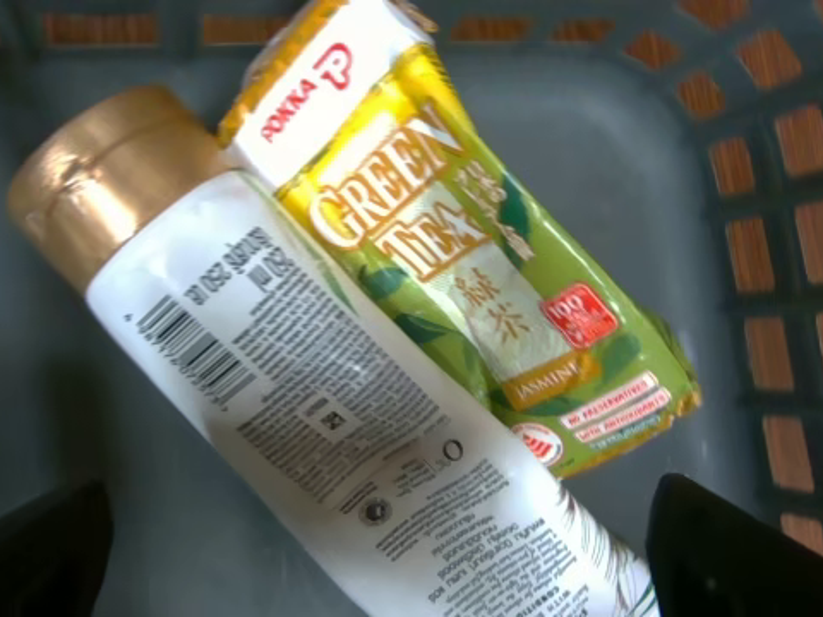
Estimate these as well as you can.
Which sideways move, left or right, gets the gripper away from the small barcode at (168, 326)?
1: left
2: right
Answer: 2
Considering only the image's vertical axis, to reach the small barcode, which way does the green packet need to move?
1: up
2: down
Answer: 2
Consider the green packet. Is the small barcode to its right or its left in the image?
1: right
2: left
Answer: 2
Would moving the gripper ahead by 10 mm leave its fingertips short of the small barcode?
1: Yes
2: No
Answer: 1
